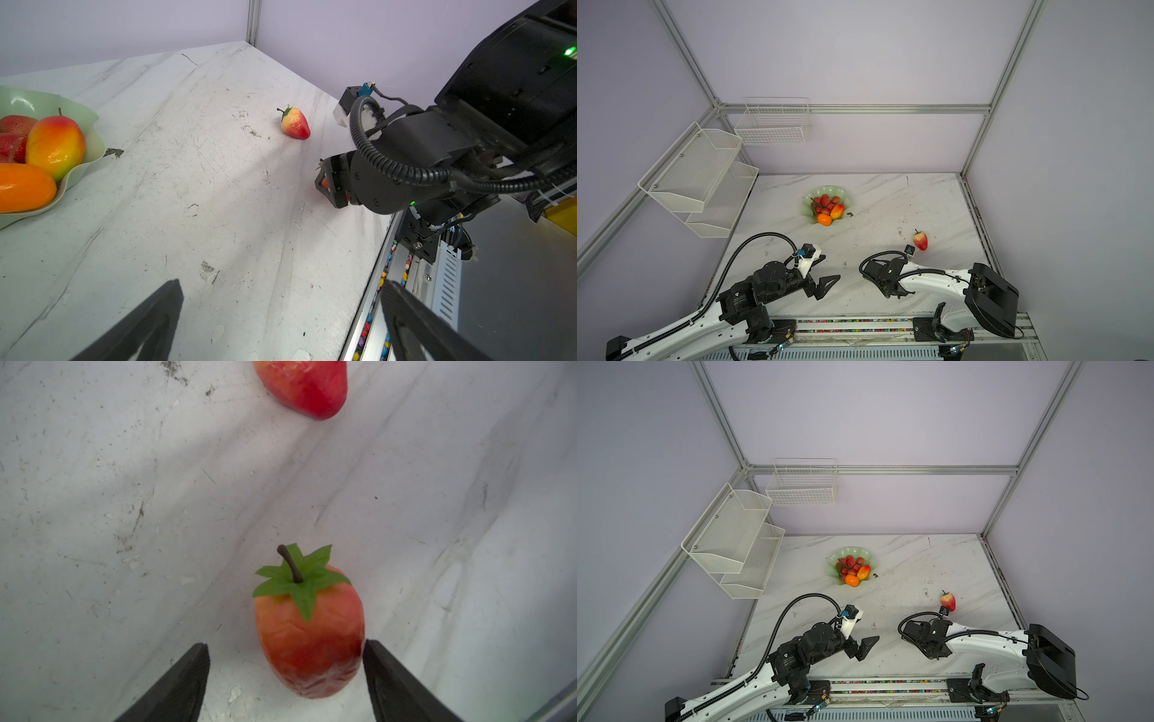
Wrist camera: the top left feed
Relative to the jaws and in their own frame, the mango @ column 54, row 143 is 26.5 centimeters to the left, 1.4 centimeters up and 17.0 centimeters forward.
